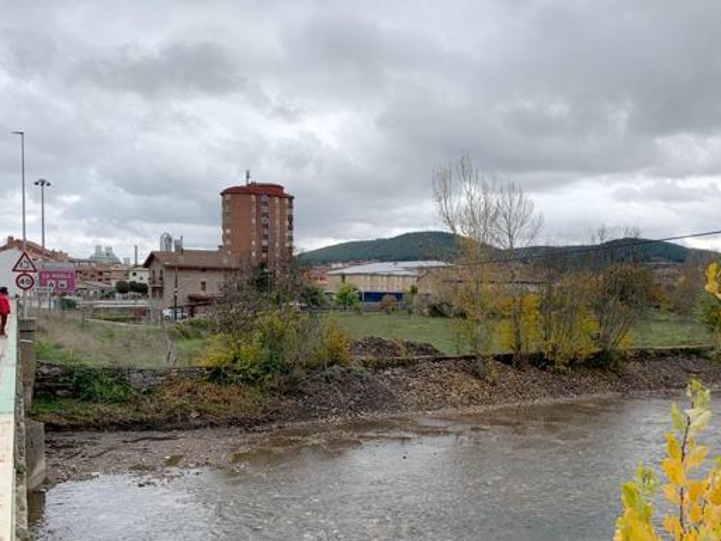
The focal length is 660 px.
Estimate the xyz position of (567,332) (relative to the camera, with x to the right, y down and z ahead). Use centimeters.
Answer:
(866, 260, 2764)

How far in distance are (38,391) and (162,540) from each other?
451 inches

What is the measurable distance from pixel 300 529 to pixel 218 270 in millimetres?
64829

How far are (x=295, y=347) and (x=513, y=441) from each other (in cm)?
830

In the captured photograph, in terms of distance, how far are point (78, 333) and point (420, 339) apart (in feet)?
55.8

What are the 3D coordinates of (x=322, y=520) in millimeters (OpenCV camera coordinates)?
(-628, 4150, 11024)

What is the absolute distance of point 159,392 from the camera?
67.4 ft

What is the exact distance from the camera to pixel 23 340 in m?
19.2

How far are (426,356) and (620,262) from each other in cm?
1002

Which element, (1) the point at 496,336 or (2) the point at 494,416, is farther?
(1) the point at 496,336

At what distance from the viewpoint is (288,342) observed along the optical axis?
883 inches

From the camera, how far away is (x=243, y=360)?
21903mm

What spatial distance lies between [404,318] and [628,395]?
2937 cm

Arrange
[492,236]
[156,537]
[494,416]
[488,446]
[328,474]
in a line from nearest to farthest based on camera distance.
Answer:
[156,537]
[328,474]
[488,446]
[494,416]
[492,236]

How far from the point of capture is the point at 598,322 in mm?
28775

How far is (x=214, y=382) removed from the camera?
21.5 metres

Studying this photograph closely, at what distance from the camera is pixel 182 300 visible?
233 feet

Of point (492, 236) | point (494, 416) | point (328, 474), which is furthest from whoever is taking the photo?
point (492, 236)

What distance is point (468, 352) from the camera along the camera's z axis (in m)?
27.7

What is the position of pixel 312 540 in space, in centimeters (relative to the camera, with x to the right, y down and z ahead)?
(-72, 409, 1006)

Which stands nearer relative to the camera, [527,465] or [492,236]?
[527,465]

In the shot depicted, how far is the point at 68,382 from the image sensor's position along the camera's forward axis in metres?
19.9

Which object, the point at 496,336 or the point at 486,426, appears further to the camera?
the point at 496,336
